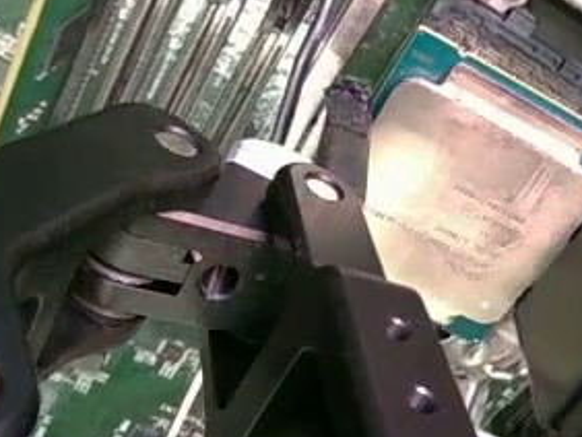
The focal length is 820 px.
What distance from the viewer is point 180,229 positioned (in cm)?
10.1

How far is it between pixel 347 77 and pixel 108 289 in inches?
2.80

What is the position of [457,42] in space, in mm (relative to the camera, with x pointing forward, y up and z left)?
(146, 32, -30)

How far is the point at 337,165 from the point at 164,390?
106 millimetres

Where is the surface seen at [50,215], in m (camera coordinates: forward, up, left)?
(0.086, 0.000, 0.024)

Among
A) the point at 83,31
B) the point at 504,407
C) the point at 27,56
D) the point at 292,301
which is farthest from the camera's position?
the point at 504,407

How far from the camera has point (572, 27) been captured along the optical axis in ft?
0.470

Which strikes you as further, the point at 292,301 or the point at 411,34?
the point at 411,34

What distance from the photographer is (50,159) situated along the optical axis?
3.71 inches

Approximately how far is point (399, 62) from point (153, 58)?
48 millimetres

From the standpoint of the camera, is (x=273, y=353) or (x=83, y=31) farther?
(x=83, y=31)

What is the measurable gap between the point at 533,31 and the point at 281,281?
0.072 metres

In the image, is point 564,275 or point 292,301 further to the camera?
point 564,275

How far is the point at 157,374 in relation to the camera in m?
0.205

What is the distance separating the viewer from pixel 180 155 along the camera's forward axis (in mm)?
106

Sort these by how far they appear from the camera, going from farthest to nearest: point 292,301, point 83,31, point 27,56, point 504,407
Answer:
point 504,407 → point 83,31 → point 27,56 → point 292,301

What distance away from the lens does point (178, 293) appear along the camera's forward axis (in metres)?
0.105

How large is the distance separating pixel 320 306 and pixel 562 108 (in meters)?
0.074

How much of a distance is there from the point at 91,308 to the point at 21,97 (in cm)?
5.1

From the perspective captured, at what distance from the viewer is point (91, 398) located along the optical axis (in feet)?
0.697

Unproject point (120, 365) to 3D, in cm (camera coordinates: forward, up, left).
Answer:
(20.5, -3.6, 4.1)

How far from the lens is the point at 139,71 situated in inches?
6.27

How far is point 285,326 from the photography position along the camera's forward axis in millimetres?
95
